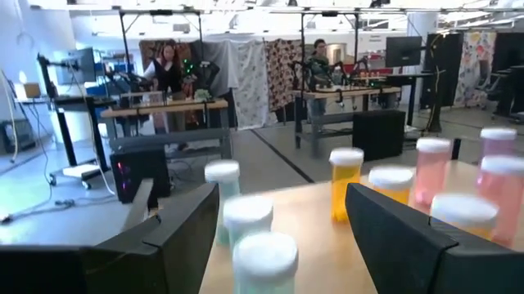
Work out how far the green bottle located at (264, 260) is from the camera's viewpoint.
Answer:
It's about 0.104 meters away.
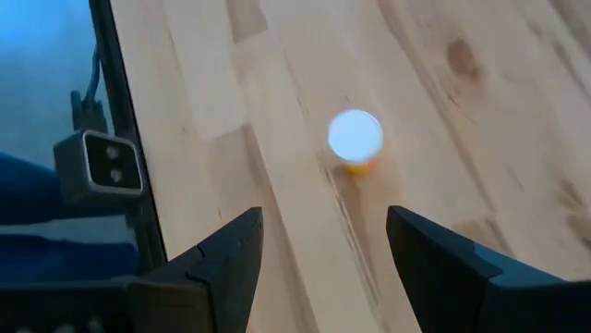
Work out how far the orange bottle is from the camera's viewpoint.
Answer:
It's about 0.150 meters away.
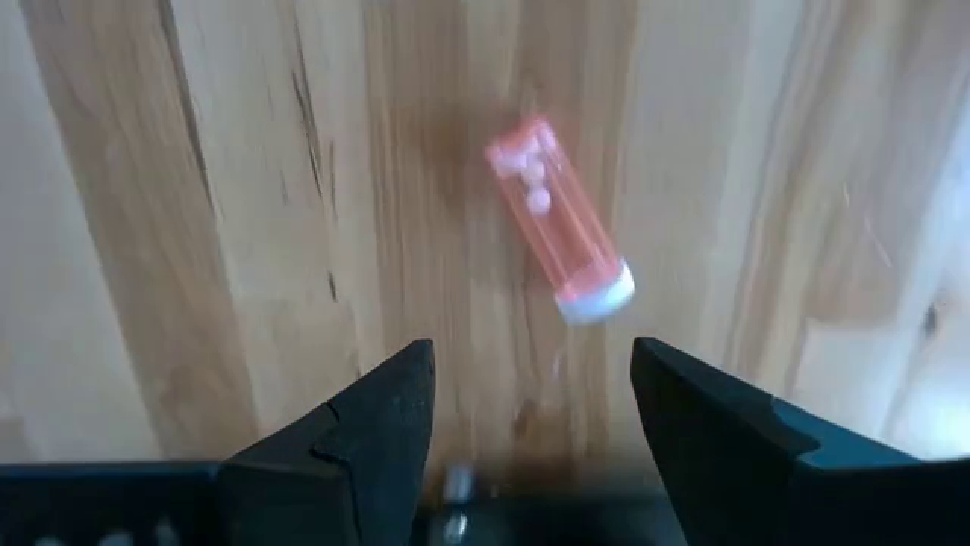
Work out how far the fallen bottle is from the camera's viewpoint.
Answer:
It's about 0.173 meters away.
